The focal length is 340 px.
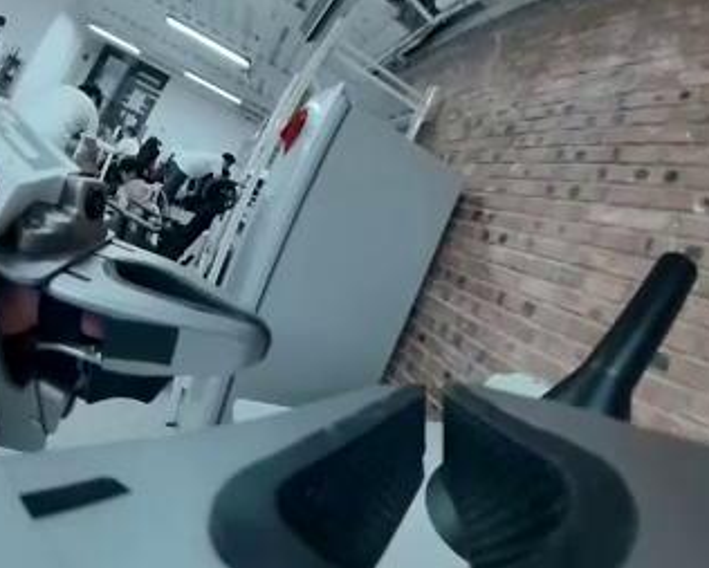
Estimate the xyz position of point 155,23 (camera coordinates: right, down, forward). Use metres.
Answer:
(-3.267, -3.687, 4.061)

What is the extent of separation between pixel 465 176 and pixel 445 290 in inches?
18.09

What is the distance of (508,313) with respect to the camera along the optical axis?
881mm

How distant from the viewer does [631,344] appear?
0.210 m

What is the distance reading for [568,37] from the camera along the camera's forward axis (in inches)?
34.10

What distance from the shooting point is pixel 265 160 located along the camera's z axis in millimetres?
1366

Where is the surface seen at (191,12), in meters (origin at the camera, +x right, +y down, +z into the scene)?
(-2.386, -3.413, 3.578)

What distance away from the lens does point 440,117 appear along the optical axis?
1.509 m

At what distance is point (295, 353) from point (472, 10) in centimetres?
204.7

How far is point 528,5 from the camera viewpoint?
1.121 m

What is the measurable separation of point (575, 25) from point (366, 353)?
143.7cm

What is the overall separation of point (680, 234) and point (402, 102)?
1389 millimetres

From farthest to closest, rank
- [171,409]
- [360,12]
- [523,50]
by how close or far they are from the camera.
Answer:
1. [360,12]
2. [171,409]
3. [523,50]

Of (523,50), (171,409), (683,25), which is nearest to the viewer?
(683,25)

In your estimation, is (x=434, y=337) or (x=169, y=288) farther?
(x=434, y=337)

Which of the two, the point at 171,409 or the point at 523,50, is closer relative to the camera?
the point at 523,50

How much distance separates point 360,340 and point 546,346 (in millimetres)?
585

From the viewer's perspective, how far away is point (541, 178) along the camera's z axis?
872 millimetres

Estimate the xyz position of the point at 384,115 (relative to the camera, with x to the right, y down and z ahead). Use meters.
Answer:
(0.147, -0.971, 1.806)

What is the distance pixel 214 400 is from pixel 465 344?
29.82 inches

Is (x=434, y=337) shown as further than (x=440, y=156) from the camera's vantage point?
No

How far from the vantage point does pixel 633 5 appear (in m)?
0.621

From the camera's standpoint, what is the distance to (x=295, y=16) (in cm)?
279.6
